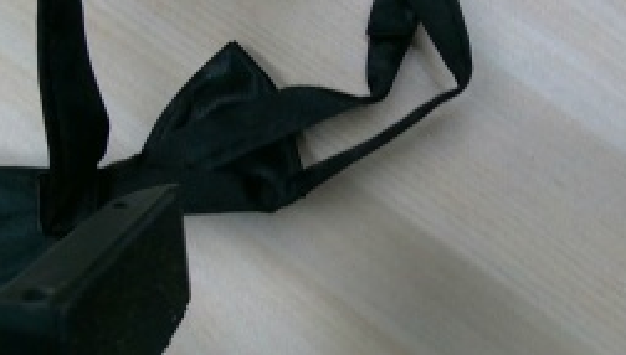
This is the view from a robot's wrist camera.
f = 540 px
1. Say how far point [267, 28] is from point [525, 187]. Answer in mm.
88 mm
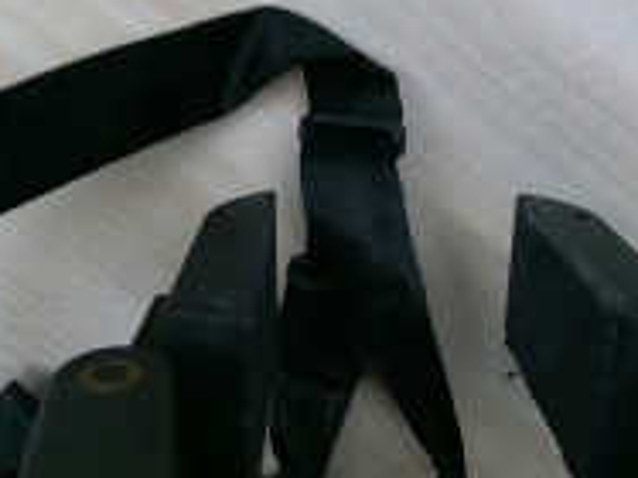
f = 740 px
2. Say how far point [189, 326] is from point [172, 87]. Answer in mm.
55 mm
